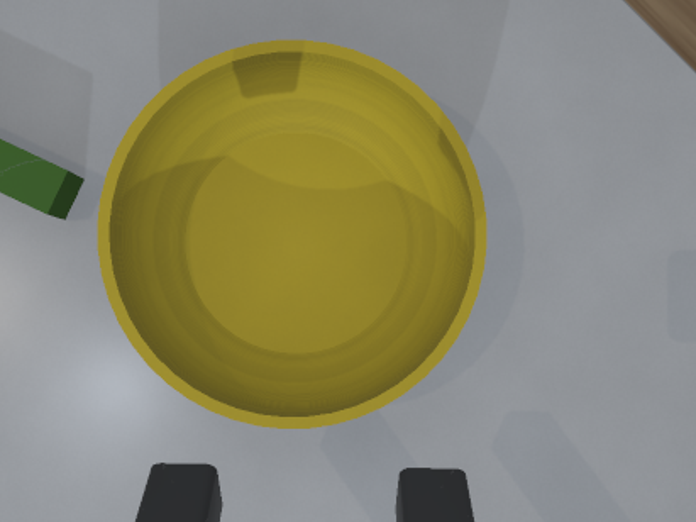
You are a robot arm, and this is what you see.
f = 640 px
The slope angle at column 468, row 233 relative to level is 80 deg.
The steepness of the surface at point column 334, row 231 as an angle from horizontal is 0 deg.
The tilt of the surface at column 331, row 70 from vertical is 12 deg.
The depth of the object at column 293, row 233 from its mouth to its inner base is 2.4 cm.
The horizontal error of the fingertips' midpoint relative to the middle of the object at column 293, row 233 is 5.0 cm.
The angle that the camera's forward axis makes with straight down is 5 deg.
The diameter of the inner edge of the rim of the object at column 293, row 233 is 8.4 cm.
